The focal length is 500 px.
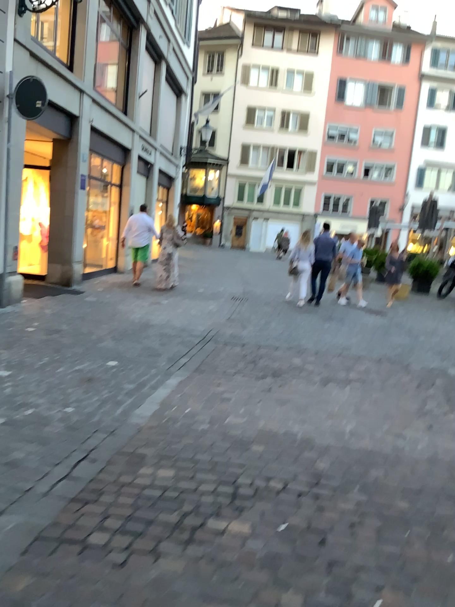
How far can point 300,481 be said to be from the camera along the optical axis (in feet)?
9.22

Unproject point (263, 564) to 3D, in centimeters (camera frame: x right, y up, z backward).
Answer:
(15, -109, -204)

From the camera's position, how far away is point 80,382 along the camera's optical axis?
4.22 meters

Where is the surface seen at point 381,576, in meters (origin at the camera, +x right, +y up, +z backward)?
(0.63, -1.13, -2.04)

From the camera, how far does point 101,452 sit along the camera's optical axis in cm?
299

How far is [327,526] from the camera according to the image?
2369 mm

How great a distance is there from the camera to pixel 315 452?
10.6 feet

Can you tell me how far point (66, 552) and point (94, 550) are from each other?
11 centimetres

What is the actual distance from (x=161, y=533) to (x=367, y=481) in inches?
51.0

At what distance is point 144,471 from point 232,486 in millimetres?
497

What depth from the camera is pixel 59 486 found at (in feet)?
8.44

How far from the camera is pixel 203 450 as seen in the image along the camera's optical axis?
3.12 metres

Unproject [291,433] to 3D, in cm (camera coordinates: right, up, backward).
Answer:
(45, -96, -352)

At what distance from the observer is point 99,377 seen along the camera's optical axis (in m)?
4.41

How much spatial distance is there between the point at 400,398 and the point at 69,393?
296 centimetres

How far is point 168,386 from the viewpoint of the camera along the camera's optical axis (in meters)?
4.38
